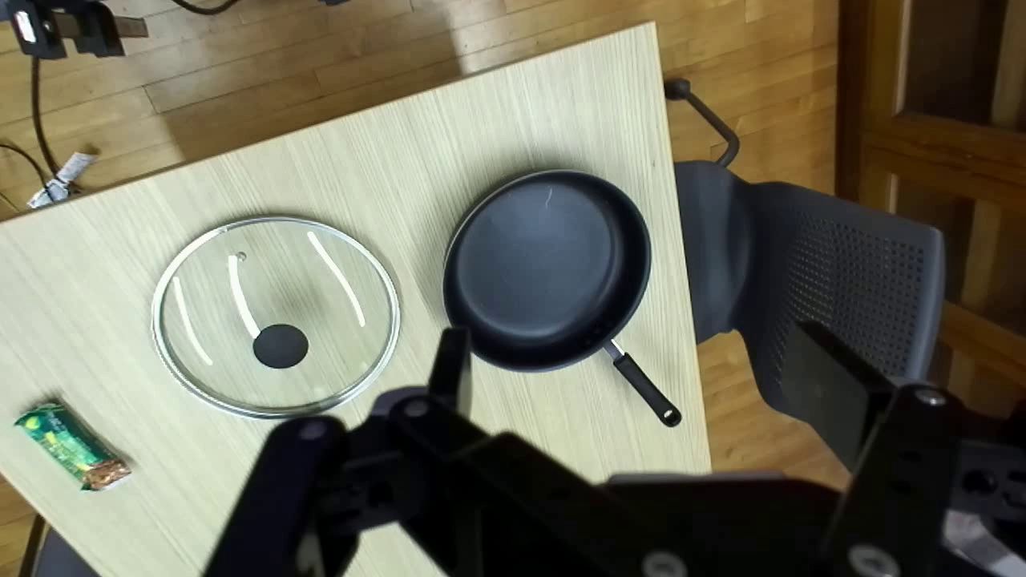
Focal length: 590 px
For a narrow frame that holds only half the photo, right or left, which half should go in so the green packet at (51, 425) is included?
Left
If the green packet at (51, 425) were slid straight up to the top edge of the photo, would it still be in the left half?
Yes
